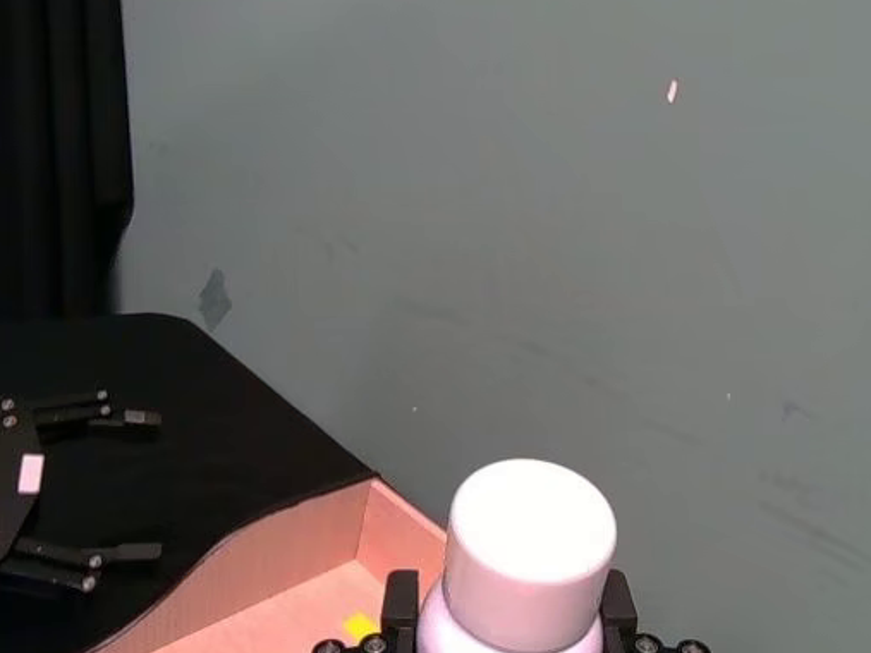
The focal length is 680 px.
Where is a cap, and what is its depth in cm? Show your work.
Position in the image: (531, 543)
Opposite edges: (502, 649), (548, 462)
Size in pixels = sqrt((548 - 502)**2 + (649 - 462)**2) = 193 px
Real size ~ 3.9 cm
Distance from the camera = focal length * real size / size in pixels = 680 * 3.9 / 193 = 13.7 cm
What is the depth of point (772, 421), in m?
0.379
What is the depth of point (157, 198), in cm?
83.7
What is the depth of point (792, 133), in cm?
34.7
